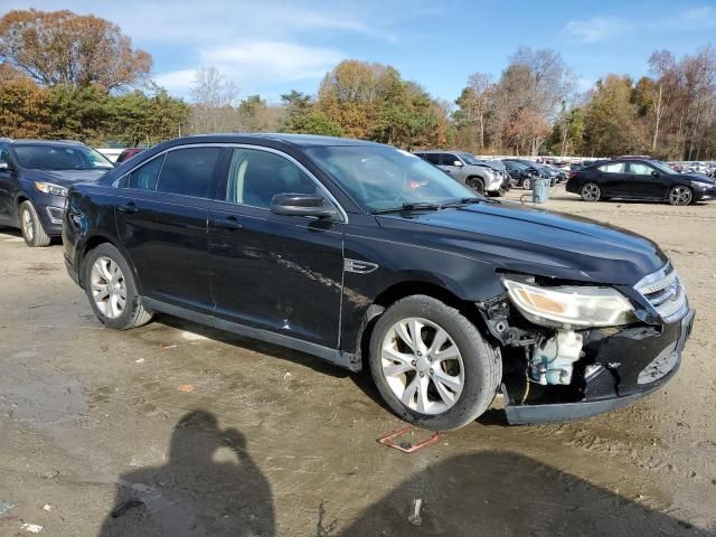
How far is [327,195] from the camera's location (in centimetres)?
384

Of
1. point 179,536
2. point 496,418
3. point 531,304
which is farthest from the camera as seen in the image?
point 496,418

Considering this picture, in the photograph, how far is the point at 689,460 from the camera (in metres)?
3.19

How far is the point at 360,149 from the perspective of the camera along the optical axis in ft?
15.0

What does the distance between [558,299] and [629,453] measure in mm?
987

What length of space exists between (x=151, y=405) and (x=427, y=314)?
190 centimetres

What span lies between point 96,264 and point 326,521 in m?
3.62

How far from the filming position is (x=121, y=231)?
5020mm

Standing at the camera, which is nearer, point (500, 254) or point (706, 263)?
point (500, 254)

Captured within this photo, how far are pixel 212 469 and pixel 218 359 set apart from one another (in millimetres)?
1664

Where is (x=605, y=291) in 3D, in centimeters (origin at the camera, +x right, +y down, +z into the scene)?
(127, 12, 308)

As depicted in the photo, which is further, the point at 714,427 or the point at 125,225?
the point at 125,225

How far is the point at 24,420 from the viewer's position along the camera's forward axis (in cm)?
363

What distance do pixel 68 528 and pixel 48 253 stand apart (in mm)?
7490

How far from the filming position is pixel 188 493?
2.86 meters

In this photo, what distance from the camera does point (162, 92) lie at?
1718 inches

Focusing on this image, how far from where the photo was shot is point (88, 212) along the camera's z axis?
531 centimetres

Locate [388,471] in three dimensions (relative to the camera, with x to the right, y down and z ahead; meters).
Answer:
(0.16, 1.04, 3.06)

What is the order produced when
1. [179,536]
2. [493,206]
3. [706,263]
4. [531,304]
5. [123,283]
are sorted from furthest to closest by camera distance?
[706,263], [123,283], [493,206], [531,304], [179,536]

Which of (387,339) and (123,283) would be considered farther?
(123,283)

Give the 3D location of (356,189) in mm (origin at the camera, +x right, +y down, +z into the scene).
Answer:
(-11, -515, 3918)

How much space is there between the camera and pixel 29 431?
11.4 ft

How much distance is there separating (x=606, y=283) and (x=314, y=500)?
1813 mm
